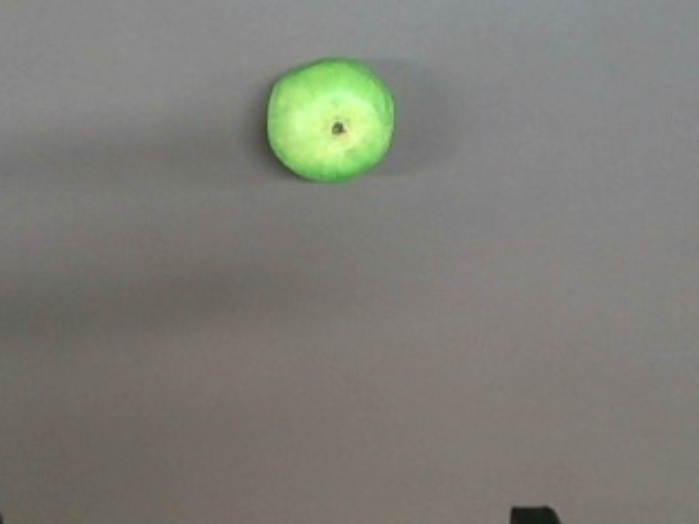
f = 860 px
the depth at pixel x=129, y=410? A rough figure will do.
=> 62 centimetres.
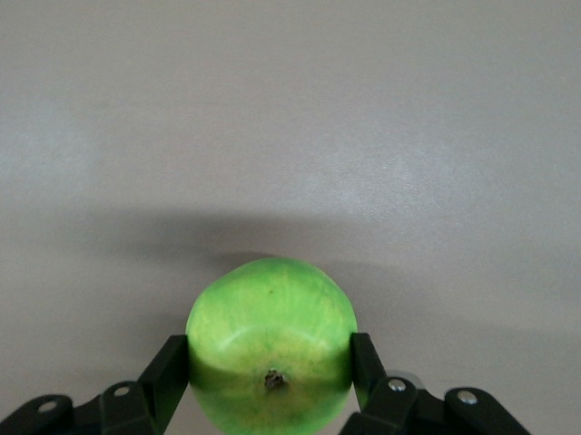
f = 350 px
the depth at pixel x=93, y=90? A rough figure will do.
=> 22 centimetres.
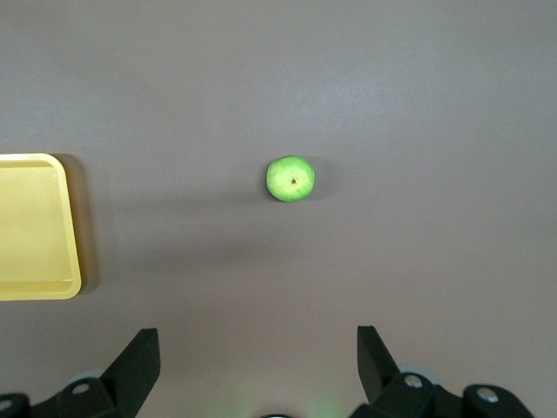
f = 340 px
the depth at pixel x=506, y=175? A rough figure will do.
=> 58 centimetres.
